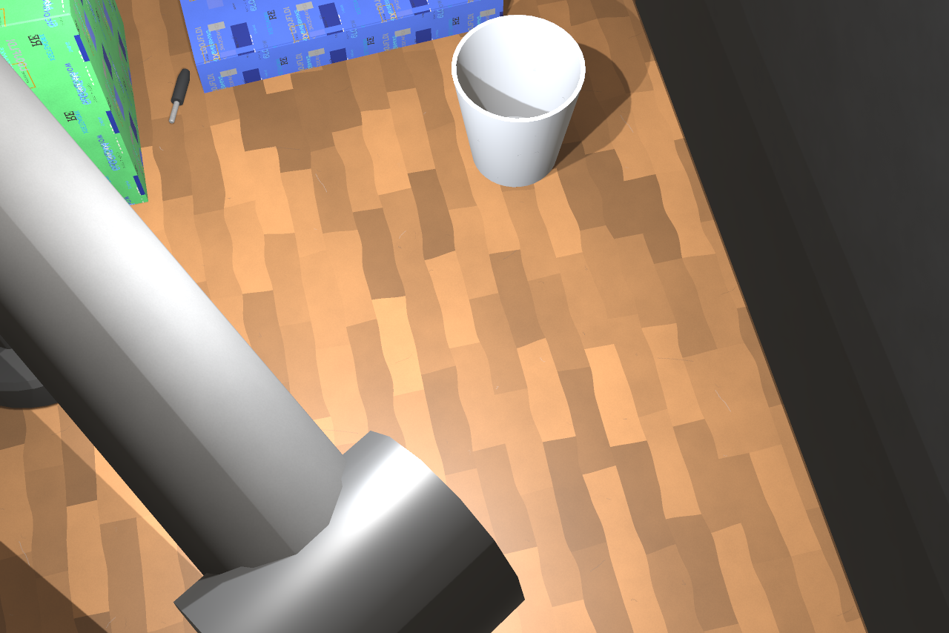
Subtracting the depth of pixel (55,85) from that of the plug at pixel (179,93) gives 161 mm.
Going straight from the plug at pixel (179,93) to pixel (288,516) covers 515 mm.
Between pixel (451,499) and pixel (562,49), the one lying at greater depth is pixel (562,49).
